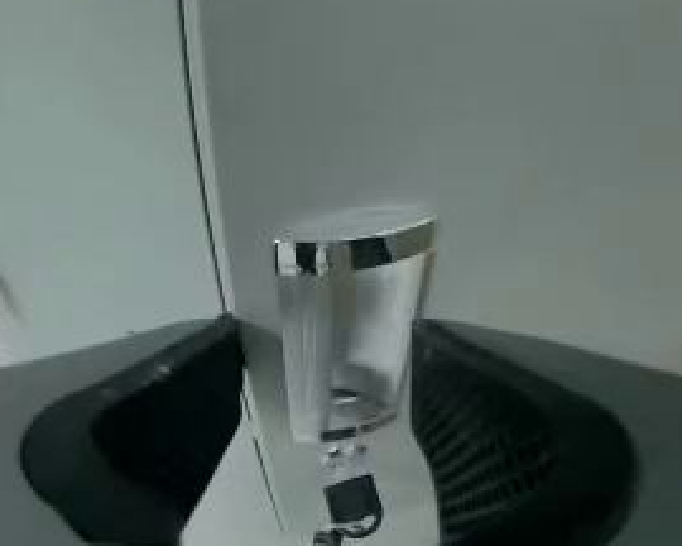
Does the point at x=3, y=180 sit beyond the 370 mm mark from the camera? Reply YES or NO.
NO.
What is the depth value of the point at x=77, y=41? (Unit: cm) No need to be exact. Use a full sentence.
The point at x=77, y=41 is at a depth of 14 cm.
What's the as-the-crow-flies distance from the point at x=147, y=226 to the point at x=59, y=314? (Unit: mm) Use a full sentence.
The point at x=147, y=226 and the point at x=59, y=314 are 150 mm apart.
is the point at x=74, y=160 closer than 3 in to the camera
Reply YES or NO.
NO.
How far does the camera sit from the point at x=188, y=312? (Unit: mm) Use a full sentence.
From the lens, the point at x=188, y=312 is about 269 mm away.
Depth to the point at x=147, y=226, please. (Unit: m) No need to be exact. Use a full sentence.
Along the camera's viewing axis, the point at x=147, y=226 is 0.22 m out.
